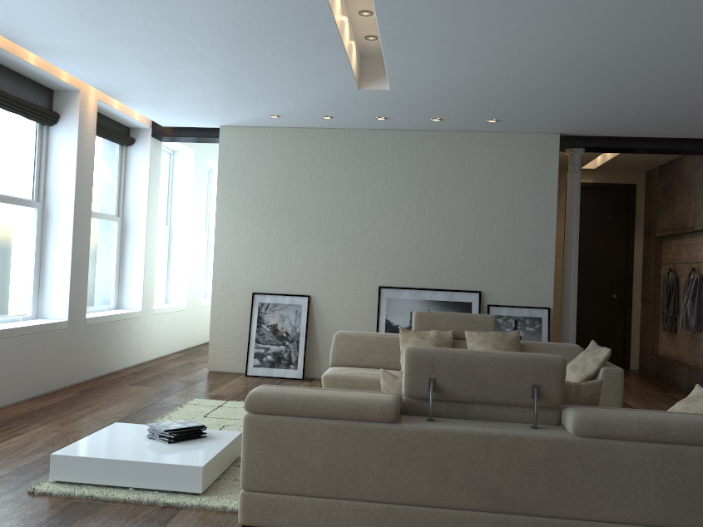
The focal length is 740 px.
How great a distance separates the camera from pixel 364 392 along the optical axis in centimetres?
375

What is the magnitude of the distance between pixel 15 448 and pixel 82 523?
1625 mm

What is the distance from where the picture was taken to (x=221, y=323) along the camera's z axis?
8.89 metres

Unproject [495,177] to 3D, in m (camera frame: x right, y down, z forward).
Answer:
(1.67, -1.00, 8.59)

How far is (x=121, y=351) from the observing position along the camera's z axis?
342 inches

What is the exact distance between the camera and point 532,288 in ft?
28.0

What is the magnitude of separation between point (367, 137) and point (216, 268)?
2405 mm

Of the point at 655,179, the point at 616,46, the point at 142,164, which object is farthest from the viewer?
the point at 655,179

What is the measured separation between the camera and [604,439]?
3.46 m

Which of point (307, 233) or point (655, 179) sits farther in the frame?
point (655, 179)

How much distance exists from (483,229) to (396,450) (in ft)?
17.7

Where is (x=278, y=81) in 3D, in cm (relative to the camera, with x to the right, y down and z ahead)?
(-67, -166, 668)

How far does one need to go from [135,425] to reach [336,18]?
311cm

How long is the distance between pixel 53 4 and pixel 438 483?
3.90 m

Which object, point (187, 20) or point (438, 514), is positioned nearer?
point (438, 514)

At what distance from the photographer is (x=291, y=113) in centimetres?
804

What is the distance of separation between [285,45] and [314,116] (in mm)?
2609

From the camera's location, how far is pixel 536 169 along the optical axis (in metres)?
8.56

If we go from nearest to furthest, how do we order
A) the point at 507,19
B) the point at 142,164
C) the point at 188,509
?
1. the point at 188,509
2. the point at 507,19
3. the point at 142,164

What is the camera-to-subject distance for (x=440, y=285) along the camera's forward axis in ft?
28.4

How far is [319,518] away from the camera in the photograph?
3.55 m

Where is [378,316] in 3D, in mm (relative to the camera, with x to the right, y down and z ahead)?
(309, 615, 8621)

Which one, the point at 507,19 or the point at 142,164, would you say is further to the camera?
the point at 142,164
